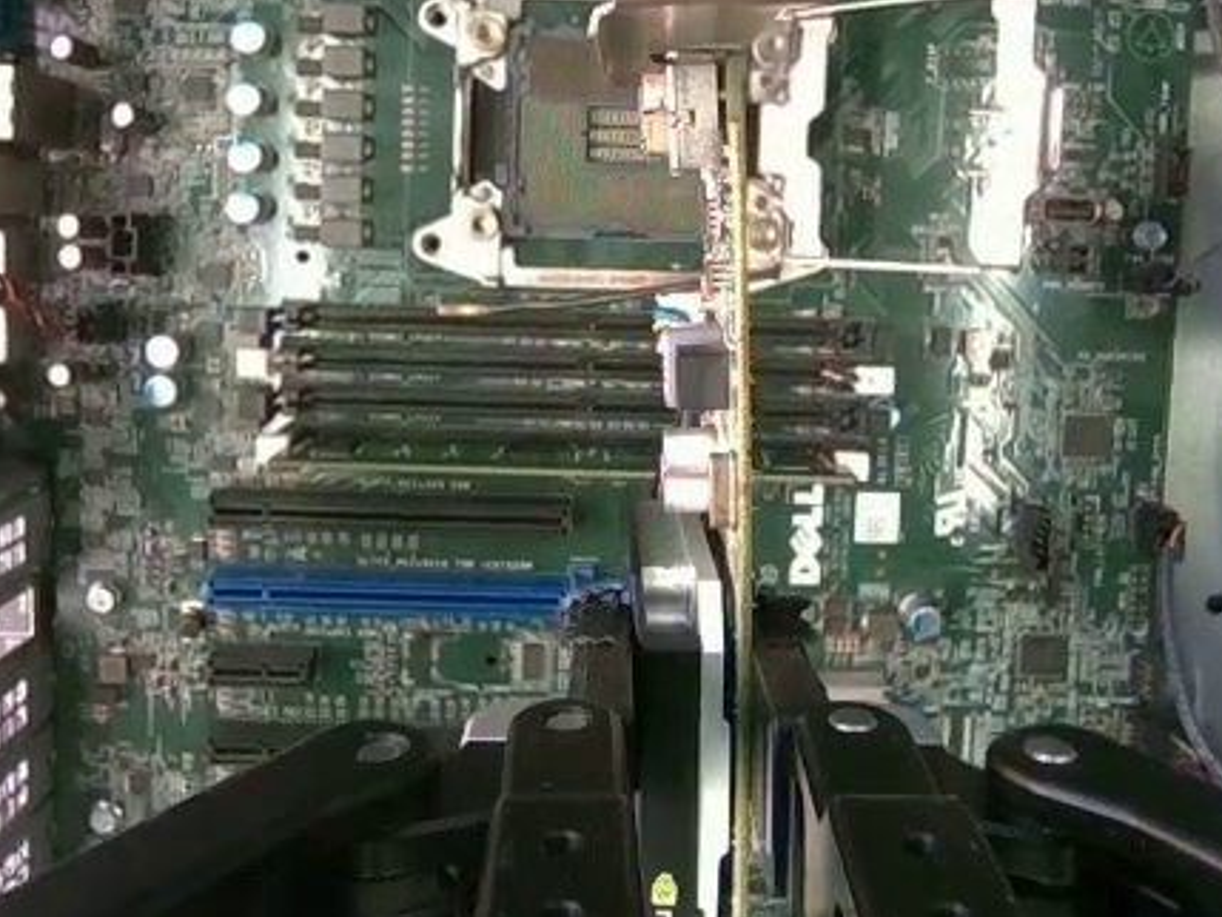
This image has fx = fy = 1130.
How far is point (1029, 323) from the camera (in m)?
0.285
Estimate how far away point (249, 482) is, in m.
0.283
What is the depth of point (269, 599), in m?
0.279
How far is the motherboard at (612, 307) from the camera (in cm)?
28.5
